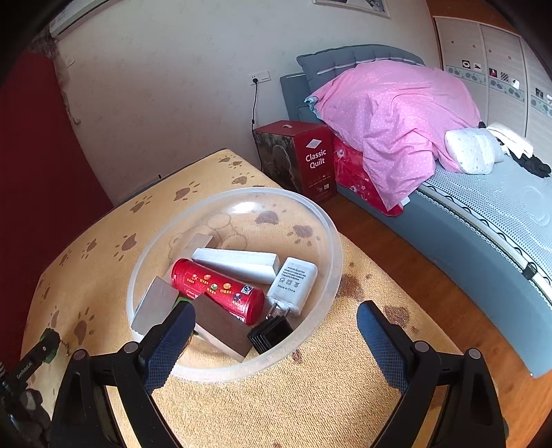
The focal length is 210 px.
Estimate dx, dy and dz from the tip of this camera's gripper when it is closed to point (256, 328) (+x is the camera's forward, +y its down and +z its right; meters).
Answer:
(0.018, 0.026, -0.016)

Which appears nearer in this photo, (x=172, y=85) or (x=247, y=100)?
(x=172, y=85)

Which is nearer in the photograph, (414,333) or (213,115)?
(414,333)

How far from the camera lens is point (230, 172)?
40.2cm

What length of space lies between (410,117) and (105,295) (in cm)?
112.8

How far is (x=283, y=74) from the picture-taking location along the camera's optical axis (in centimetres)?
127.4

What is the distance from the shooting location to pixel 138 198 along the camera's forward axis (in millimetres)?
439

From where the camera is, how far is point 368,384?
0.119 meters

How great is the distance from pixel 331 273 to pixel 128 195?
1708mm

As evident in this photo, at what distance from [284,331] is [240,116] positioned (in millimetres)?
1601

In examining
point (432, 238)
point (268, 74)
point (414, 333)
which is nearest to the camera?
point (414, 333)

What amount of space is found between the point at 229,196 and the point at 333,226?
0.149 metres

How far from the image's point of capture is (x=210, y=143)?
1388 mm

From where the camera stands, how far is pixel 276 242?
23.9 centimetres

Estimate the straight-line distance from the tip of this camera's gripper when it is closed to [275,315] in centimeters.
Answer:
3.8

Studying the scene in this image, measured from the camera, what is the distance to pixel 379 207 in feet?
3.542

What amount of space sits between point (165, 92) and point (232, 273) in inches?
60.01

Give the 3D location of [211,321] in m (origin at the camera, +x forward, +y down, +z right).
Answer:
(0.148, 0.059, -0.050)

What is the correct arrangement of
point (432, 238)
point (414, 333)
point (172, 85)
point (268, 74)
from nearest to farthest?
point (414, 333), point (432, 238), point (172, 85), point (268, 74)

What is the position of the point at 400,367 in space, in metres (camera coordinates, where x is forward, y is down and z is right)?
(0.060, 0.047, 0.046)

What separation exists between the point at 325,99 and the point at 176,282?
4.734ft

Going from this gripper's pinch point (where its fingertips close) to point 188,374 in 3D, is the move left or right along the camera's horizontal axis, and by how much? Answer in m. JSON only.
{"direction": "left", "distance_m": 0.063}

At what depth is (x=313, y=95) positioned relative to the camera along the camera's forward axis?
3.900 ft

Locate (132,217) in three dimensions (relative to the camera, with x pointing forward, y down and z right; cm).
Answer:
(37.1, -5.3, -30.4)

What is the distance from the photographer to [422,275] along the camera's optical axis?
859 mm

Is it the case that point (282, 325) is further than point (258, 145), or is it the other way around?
point (258, 145)

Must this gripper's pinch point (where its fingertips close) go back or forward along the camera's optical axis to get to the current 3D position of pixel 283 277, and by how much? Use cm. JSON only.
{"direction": "forward", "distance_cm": 4.6}
